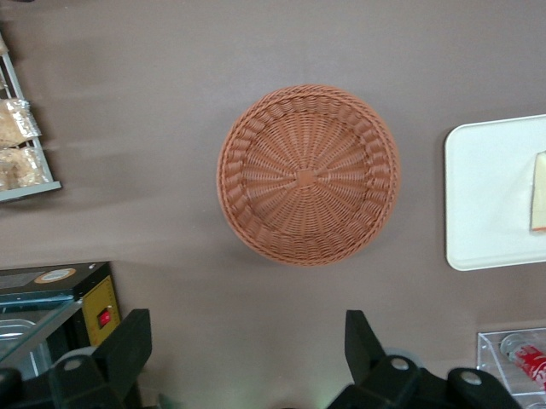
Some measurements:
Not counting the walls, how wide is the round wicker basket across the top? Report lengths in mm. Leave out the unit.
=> 274
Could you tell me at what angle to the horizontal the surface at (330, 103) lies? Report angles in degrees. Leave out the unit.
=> 63
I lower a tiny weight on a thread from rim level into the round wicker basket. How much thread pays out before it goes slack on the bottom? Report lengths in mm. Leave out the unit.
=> 47
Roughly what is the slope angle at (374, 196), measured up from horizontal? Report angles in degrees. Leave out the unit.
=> 54
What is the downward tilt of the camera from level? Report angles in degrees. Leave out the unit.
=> 78
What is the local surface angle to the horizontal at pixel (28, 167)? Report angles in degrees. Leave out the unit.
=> 4
